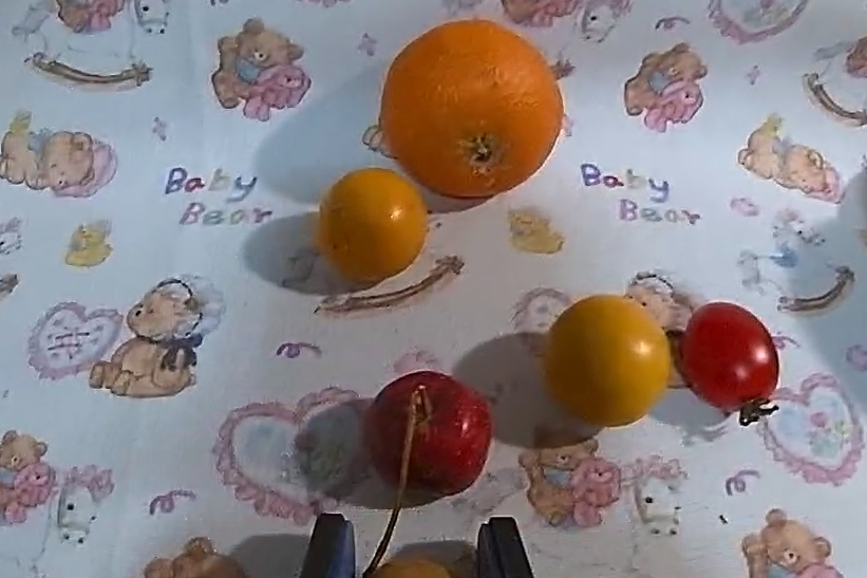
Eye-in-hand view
in the picture, is the apple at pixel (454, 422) down or up relative to the orange at pixel (472, 103)?
A. up
B. down
B.
Is the apple narrow enough for a 2 inches grip?
A. Yes
B. No
A.
